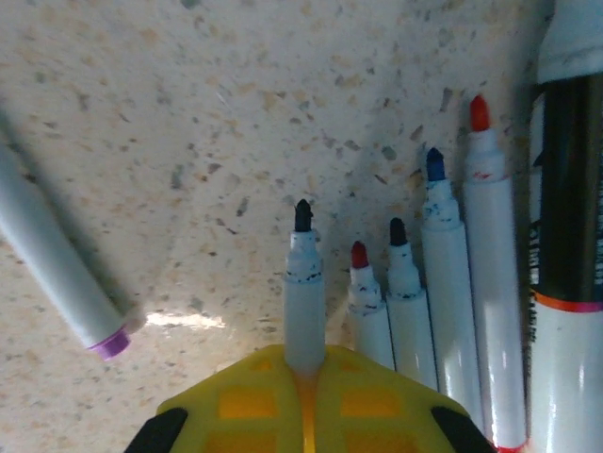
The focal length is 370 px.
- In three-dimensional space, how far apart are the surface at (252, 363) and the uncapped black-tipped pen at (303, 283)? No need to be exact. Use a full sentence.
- The estimated distance from the uncapped black-tipped pen at (303, 283) to the surface at (252, 363) is 0.02 m.
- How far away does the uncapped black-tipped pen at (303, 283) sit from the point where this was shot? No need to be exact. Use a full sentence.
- Looking through the camera, the uncapped black-tipped pen at (303, 283) is about 0.08 m away.
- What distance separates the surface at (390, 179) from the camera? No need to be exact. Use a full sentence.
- The picture puts the surface at (390, 179) at a depth of 0.08 m.
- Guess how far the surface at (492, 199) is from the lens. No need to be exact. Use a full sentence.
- The surface at (492, 199) sits 0.08 m from the camera.
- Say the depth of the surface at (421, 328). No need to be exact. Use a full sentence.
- The z-distance from the camera to the surface at (421, 328) is 0.08 m.
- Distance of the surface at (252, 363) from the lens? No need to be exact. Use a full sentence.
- The camera is separated from the surface at (252, 363) by 0.08 m.
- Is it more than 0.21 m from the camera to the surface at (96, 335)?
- No.
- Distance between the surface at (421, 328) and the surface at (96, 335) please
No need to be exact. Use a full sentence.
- The Euclidean distance from the surface at (421, 328) to the surface at (96, 335) measures 0.08 m.
